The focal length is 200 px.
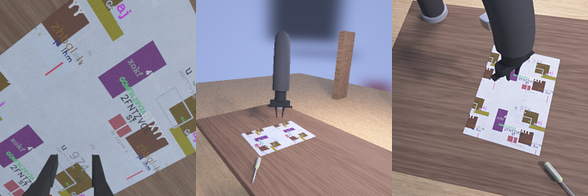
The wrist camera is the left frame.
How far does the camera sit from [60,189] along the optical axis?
249 mm

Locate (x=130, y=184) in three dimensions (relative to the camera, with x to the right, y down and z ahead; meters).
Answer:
(0.040, 0.108, 0.247)

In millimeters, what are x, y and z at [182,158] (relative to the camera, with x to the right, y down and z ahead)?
(99, 71, 235)

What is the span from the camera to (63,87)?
205 millimetres

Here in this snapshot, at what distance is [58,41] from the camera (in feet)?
0.624

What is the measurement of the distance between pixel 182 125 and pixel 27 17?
0.194 m

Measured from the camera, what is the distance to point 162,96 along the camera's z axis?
0.210 metres

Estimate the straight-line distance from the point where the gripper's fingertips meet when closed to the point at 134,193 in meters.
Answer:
0.157

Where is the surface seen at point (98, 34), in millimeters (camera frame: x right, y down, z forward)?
(1, -61, 188)

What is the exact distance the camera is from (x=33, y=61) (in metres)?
0.196

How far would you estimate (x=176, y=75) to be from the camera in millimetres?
202

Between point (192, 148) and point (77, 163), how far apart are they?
13.5 cm

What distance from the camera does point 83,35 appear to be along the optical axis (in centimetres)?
18.9

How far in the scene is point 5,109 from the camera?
21.2 cm

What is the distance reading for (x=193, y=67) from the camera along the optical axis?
0.200m

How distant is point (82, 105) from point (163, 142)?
102 millimetres

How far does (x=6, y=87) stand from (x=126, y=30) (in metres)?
0.135

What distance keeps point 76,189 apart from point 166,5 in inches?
9.03
